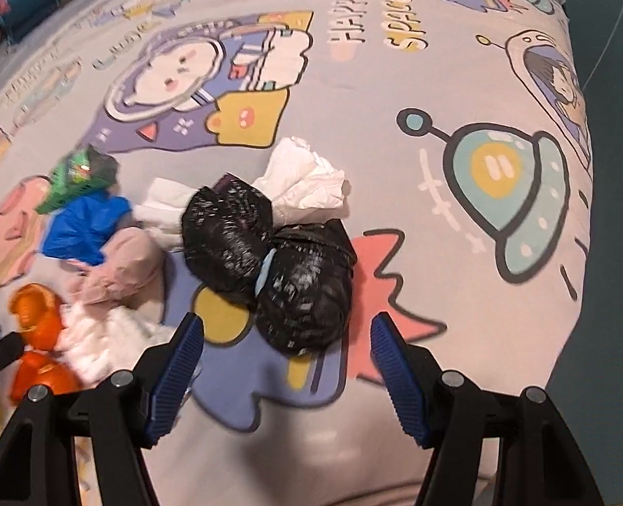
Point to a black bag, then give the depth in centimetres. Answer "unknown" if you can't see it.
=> x=269, y=257, 16.7 cm
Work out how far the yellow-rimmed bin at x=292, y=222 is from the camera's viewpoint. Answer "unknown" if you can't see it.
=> unknown
